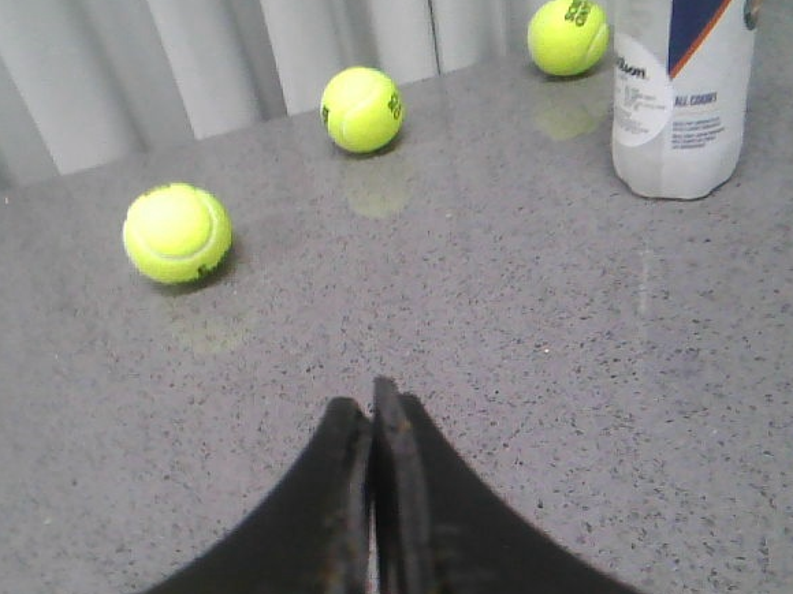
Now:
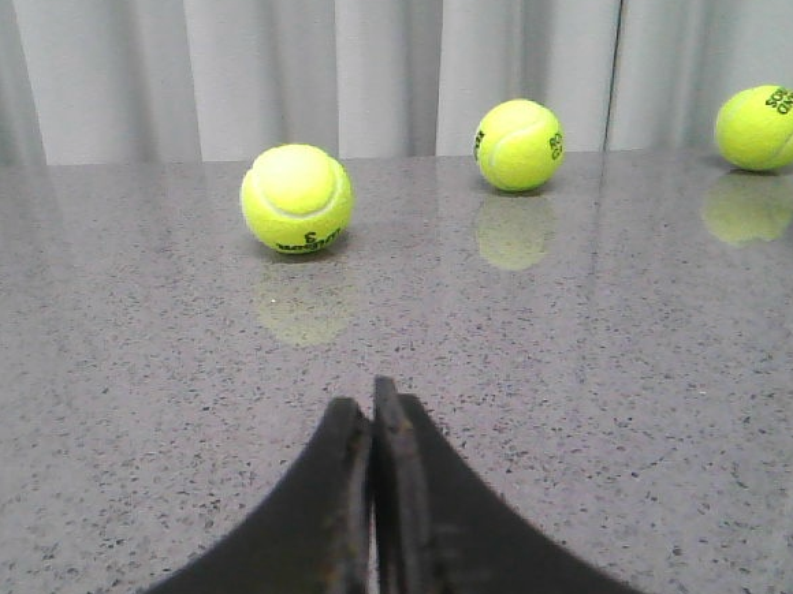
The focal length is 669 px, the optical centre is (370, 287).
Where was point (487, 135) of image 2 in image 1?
[332, 111]
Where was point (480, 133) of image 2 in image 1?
[325, 108]
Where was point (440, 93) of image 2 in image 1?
[276, 55]
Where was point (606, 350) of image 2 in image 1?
[471, 325]
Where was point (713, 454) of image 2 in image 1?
[557, 409]
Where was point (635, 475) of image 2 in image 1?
[505, 446]
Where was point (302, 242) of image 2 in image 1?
[196, 275]
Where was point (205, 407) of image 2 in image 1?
[168, 478]
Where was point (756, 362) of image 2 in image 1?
[582, 308]
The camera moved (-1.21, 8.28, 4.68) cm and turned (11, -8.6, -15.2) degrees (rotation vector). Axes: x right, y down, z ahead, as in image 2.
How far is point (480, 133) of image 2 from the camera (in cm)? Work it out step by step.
Match in image 1: (325, 108)
Lens distortion: small
With the camera's turn undone = (325, 108) rotated by (-11, 8.6, 15.2) degrees = (455, 246)
Parallax in y = 246 - 133 = 113 px
Pixels from centre = 246 - 287 = -41 px
Depth = (focal length * move down - pixels from centre * move ahead) / parallax = (669 * 8.28 - (-41) * 4.68) / 113 = (5539.32 - (-191.88)) / 113 = 5731.2 / 113 = 50.7 cm
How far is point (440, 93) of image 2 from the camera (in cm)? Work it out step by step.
Match in image 1: (276, 55)
Lens distortion: small
With the camera's turn undone = (276, 55) rotated by (-11, 8.6, 15.2) degrees = (422, 188)
Parallax in y = 188 - 93 = 95 px
Pixels from centre = 188 - 287 = -99 px
Depth = (focal length * move down - pixels from centre * move ahead) / parallax = (669 * 8.28 - (-99) * 4.68) / 95 = (5539.32 - (-463.32)) / 95 = 6002.64 / 95 = 63.2 cm
